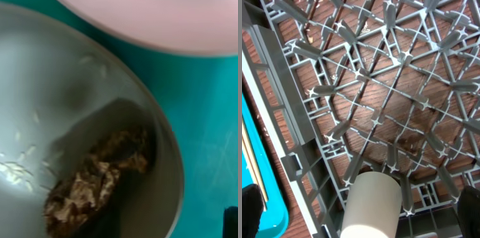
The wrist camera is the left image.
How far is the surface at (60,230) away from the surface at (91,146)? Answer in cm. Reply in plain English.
Best guess: 4 cm.
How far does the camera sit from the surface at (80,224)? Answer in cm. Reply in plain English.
About 13 cm from the camera.
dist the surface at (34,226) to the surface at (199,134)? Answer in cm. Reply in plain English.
That's roughly 9 cm.
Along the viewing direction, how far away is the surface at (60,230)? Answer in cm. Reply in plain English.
Roughly 13 cm.
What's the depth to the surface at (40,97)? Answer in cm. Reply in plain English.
The camera is 13 cm from the surface at (40,97).
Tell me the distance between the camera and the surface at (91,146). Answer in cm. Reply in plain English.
Somewhere near 14 cm.
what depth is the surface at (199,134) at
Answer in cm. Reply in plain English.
Close to 13 cm.
